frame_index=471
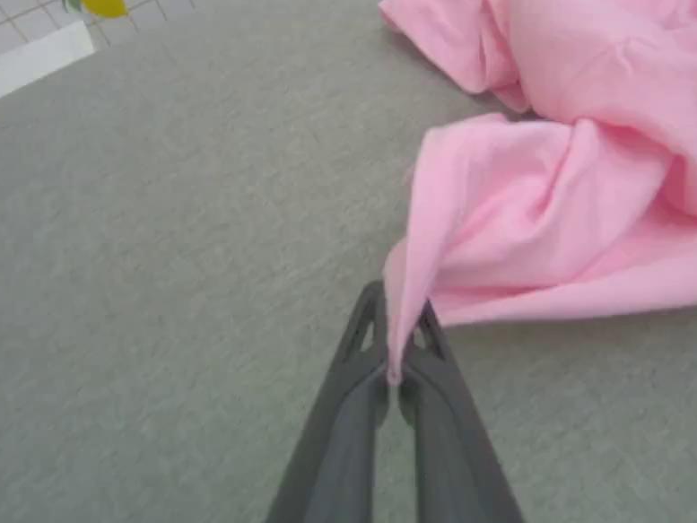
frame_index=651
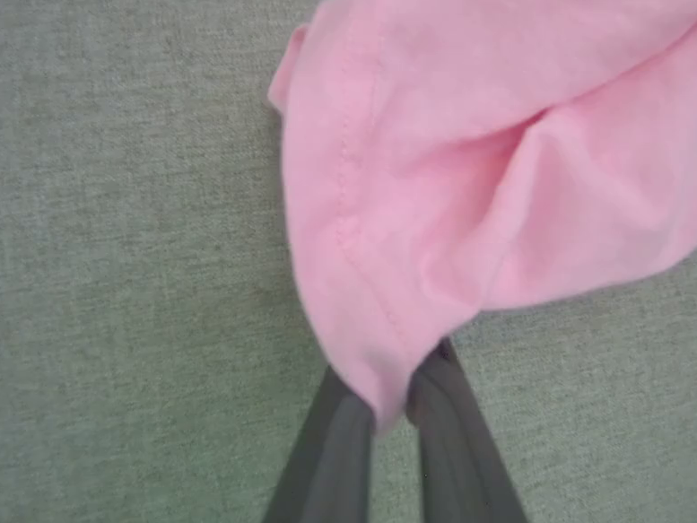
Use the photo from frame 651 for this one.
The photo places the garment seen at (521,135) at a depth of 5.2 inches.
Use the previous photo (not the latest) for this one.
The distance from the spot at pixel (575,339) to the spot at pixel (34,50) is 26.3 inches.
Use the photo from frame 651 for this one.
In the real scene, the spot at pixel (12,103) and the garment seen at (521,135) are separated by 5.5 inches, point to point.
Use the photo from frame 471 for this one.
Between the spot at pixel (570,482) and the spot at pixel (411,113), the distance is 6.1 inches.
